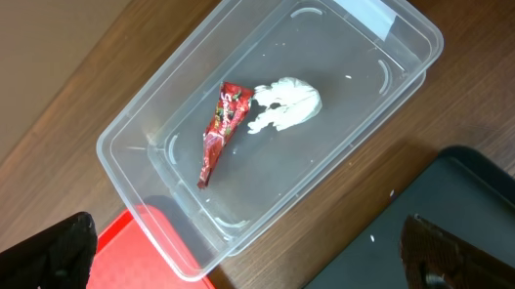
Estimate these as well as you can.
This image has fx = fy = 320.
1. To close up the space between the gripper and the red wrapper, which way should the gripper move sideways?
Options: right | left
left
2. left or right: which way must the white tissue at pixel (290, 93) be moved to line up with the gripper?
Options: left | right
left
